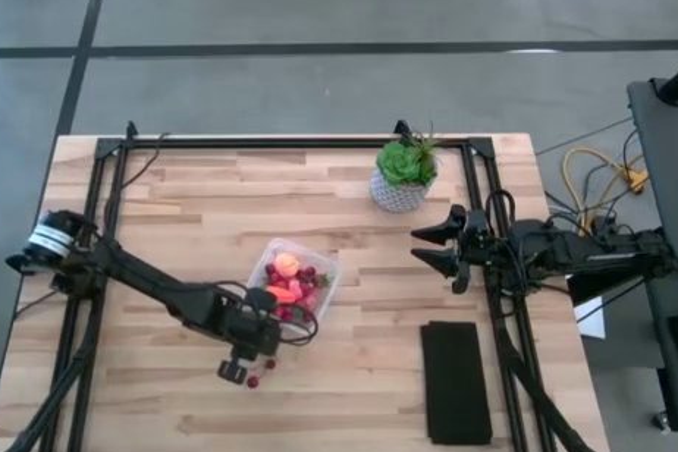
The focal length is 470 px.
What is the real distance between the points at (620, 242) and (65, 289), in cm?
103.6
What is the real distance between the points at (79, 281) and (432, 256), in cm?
66.4
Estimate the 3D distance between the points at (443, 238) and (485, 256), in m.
0.09
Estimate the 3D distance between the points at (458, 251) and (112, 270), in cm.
59.4
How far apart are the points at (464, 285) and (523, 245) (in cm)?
11.3
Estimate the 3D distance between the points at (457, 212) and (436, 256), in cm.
11.1
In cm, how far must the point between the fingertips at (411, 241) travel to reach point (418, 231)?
2.7
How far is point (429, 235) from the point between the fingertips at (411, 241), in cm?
4.1
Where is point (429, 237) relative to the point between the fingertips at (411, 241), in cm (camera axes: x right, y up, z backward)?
3.8, 0.7, -1.7
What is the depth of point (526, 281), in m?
0.89
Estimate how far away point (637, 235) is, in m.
0.84
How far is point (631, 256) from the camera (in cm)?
84.2
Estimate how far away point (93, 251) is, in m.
0.67
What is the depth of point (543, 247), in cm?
74.5
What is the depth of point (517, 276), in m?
0.90
